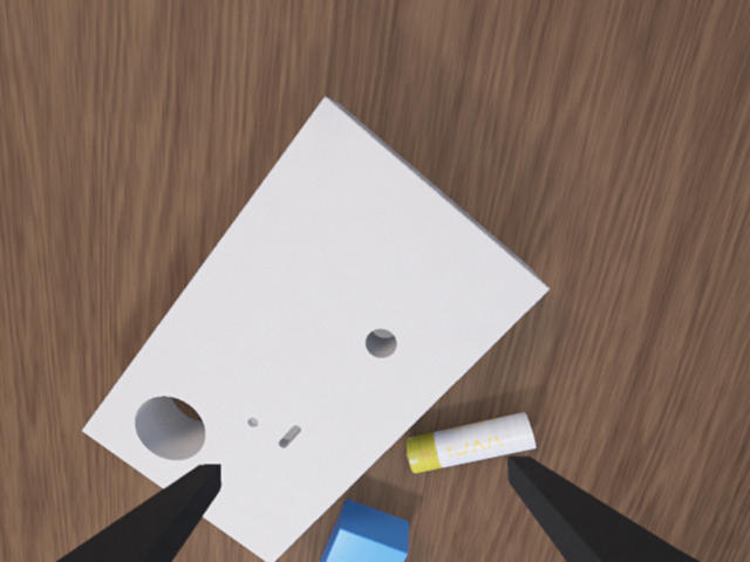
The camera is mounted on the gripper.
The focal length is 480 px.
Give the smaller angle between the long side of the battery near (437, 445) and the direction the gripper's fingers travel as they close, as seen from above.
roughly 17 degrees

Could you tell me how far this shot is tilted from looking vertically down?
roughly 17 degrees

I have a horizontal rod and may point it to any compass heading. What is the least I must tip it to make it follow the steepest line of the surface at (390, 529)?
roughly 90 degrees

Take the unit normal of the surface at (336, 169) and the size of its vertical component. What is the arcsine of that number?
roughly 90 degrees

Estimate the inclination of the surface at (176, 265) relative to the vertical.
roughly 90 degrees

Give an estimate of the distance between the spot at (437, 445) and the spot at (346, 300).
roughly 10 cm

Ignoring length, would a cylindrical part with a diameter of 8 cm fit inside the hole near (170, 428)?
nope

